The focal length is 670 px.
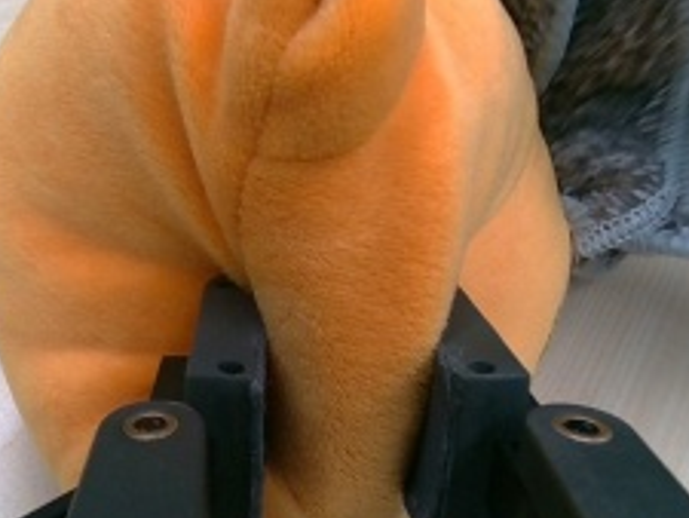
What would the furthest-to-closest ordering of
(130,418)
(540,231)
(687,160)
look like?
(687,160)
(540,231)
(130,418)

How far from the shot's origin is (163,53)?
77 millimetres

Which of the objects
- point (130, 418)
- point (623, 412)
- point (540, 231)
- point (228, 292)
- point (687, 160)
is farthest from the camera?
point (623, 412)

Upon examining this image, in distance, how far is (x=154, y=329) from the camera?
0.10m

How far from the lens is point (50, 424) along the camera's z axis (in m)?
0.10

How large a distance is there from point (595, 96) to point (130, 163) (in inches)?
4.59

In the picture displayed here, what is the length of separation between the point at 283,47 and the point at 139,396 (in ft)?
0.19

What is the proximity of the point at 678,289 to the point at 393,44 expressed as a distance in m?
0.21

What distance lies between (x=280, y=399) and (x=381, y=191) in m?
0.03

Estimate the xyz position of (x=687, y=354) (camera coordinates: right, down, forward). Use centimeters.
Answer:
(11.2, 3.2, 23.0)

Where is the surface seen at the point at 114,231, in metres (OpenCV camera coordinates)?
(-0.032, -0.004, 0.091)

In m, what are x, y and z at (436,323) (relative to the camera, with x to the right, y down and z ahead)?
(0.011, 0.008, 0.083)

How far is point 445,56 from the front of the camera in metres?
0.08

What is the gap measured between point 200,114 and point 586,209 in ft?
0.40

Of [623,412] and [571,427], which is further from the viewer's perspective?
[623,412]

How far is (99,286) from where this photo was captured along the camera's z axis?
0.09 metres

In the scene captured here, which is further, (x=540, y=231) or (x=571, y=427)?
(x=540, y=231)

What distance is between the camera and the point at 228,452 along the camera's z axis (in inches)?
2.99

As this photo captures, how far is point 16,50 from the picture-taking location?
0.09 metres

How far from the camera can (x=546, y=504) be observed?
2.60 inches

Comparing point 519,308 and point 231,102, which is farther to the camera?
point 519,308

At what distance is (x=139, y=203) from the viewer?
8.7cm
